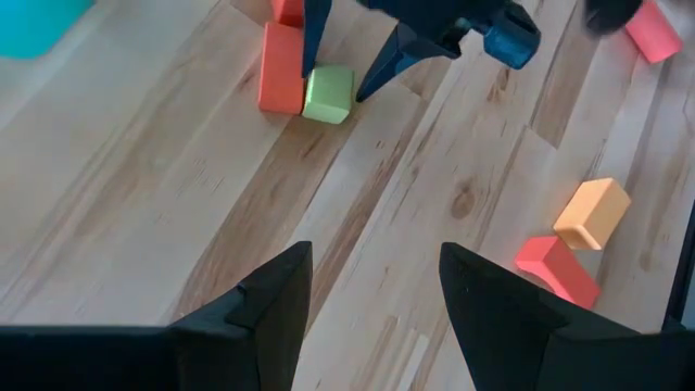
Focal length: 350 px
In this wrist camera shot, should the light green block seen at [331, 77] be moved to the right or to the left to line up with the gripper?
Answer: Right.
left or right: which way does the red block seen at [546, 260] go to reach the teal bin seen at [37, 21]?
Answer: Left.
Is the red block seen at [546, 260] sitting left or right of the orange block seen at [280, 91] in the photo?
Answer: Right.
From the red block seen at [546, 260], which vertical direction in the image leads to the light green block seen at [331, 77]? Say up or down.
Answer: Up.
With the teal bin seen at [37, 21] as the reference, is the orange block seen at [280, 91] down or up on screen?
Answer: Down.
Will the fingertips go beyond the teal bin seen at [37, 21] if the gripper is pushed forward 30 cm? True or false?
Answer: True.
